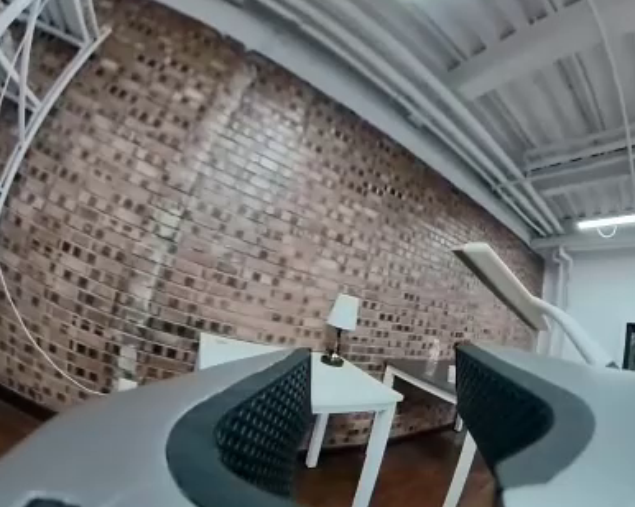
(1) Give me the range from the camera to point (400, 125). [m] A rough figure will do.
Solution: Around 1.8 m.
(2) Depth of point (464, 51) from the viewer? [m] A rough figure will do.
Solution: Depth: 1.3 m.
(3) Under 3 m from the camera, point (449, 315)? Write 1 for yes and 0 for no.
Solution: 1
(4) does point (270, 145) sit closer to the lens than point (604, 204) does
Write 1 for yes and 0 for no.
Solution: 1
